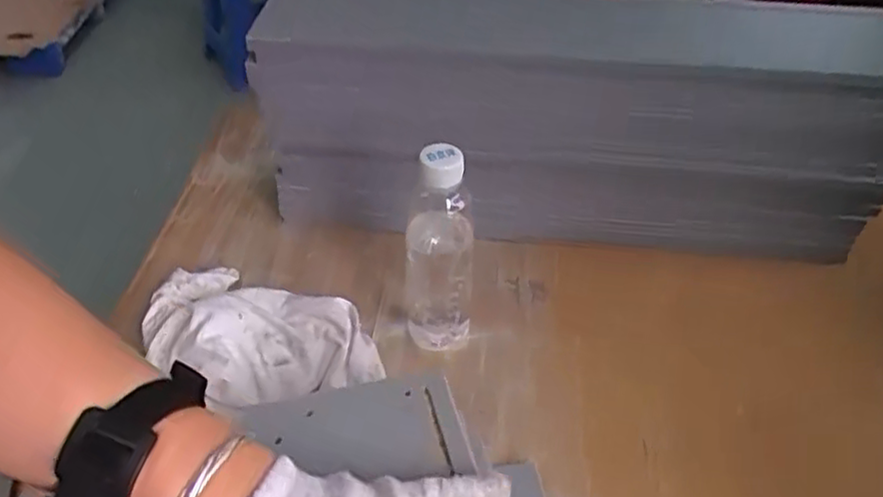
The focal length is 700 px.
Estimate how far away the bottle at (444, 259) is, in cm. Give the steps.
Edge pixels: (439, 142), (439, 350)
Physical size ≈ 16.0 cm
Size in pixels = 350 − 142 = 208 px
Depth = focal length × physical size / size in pixels = 700 × 16.0 / 208 = 53.8 cm
